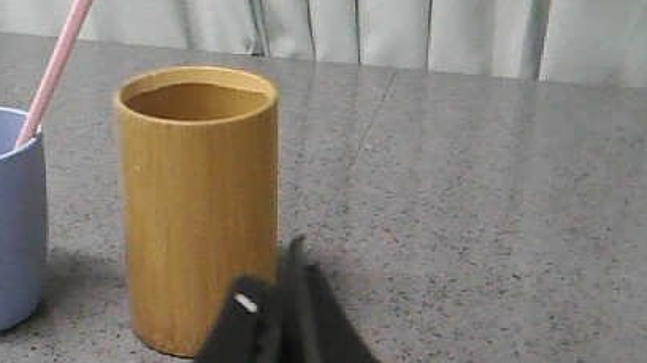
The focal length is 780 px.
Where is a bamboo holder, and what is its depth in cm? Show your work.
Position in the image: (197, 126)
Edge pixels: (124, 211), (276, 211)
Size in the image = 276 − 124 = 152 px
Actual size ≈ 7.3 cm
Depth = focal length × actual size / size in the image = 780 × 7.3 / 152 = 37.5 cm
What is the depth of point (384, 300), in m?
0.44
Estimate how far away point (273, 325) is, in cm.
9.6
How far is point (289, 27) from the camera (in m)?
0.83
